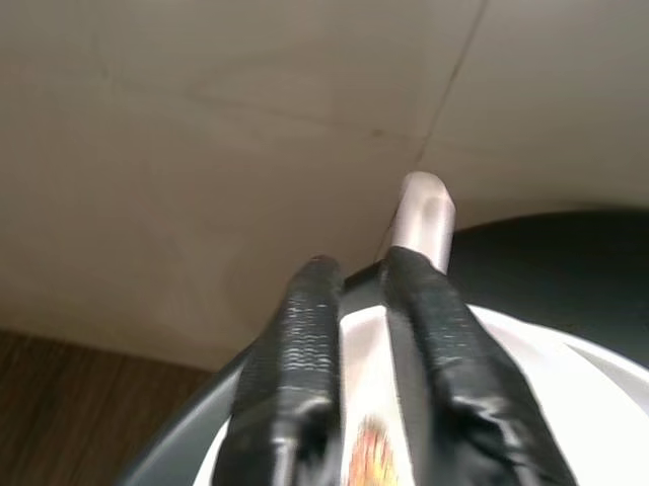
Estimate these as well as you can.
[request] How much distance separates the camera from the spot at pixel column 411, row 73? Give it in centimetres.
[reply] Around 20.2 centimetres.
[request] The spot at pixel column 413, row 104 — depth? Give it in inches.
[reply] Approximately 8.5 inches.
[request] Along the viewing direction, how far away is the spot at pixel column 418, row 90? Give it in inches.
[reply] Close to 8.3 inches.
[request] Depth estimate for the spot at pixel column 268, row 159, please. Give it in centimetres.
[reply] 27.1 centimetres.
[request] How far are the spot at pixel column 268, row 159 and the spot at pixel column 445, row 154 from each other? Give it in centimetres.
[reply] About 11.2 centimetres, straight-line.
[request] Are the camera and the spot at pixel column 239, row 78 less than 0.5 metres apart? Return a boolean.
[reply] True
